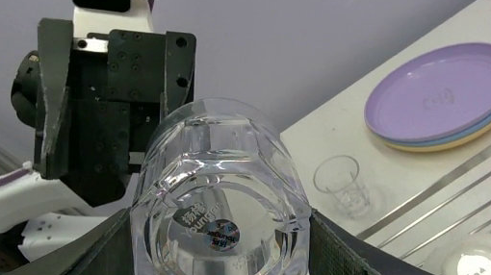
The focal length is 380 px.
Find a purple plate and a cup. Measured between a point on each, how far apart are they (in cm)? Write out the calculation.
Purple plate: at (444, 90), depth ≈ 54.7 cm
Cup: at (337, 180), depth ≈ 58.5 cm
Gap across the image ≈ 19.7 cm
Depth gap = 58.5 - 54.7 = 3.8 cm
Distance = √(gap across the image² + depth gap²) = √(19.7² + 3.8²) = 20.1 cm
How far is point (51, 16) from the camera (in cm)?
59.5
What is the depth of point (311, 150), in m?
0.664
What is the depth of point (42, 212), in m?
0.454
